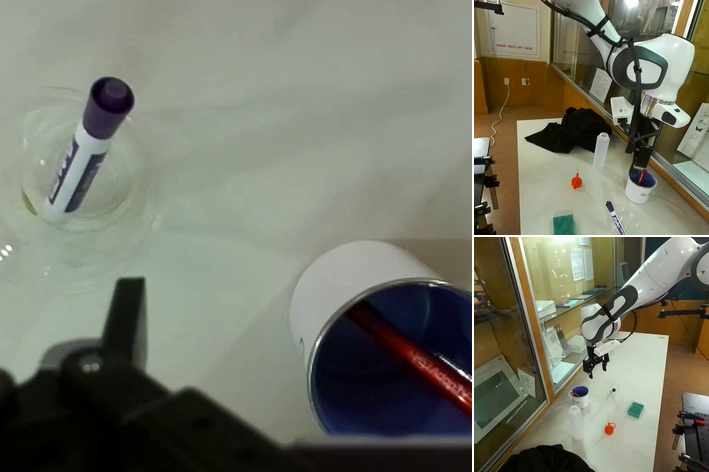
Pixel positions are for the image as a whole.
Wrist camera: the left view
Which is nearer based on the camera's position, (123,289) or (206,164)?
(123,289)

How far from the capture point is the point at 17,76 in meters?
0.327

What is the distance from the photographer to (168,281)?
0.362m

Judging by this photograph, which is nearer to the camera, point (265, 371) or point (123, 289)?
point (123, 289)

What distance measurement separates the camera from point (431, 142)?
1.176ft

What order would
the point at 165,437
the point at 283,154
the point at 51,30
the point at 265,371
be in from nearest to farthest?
the point at 165,437 < the point at 51,30 < the point at 283,154 < the point at 265,371

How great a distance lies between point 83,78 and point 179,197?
0.083 m

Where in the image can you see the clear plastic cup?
[1,251]

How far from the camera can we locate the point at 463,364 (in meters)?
0.332

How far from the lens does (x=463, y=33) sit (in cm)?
34.6

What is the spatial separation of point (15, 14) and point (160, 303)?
0.177 m

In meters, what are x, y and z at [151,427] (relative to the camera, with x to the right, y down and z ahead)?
(-0.012, 0.028, 0.090)

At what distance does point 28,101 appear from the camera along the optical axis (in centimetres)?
33.0

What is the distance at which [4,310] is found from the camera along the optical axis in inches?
14.09

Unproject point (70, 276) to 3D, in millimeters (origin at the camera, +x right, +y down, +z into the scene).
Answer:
(-96, 24, 357)

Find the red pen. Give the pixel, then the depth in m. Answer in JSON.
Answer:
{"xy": [428, 366], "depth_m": 0.318}

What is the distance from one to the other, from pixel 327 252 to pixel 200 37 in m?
0.139

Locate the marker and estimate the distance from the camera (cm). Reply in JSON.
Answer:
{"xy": [81, 161], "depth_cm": 28.2}

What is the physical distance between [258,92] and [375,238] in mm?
109

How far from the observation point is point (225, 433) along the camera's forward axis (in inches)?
3.53

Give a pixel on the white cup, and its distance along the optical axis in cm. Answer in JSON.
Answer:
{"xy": [343, 274], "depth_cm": 31.6}
